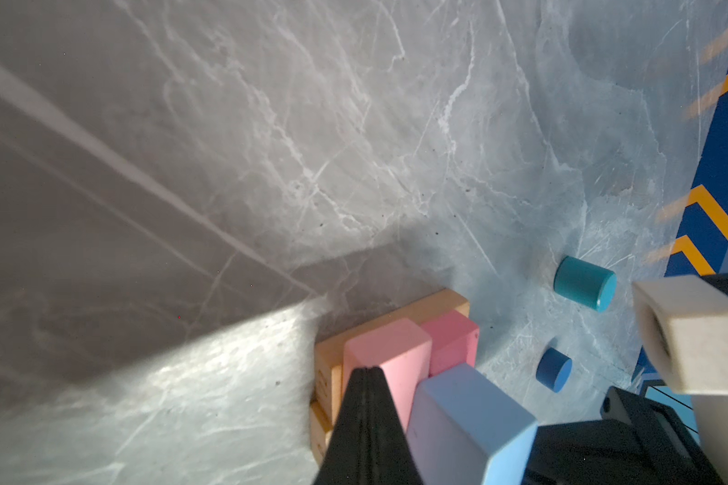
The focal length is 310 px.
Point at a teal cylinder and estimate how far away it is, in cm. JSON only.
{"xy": [585, 282], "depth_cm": 22.3}
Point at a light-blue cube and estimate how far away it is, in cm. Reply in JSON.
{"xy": [471, 431], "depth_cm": 9.5}
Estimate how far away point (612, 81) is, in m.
0.215
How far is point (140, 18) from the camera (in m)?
0.069
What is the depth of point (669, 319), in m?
0.101
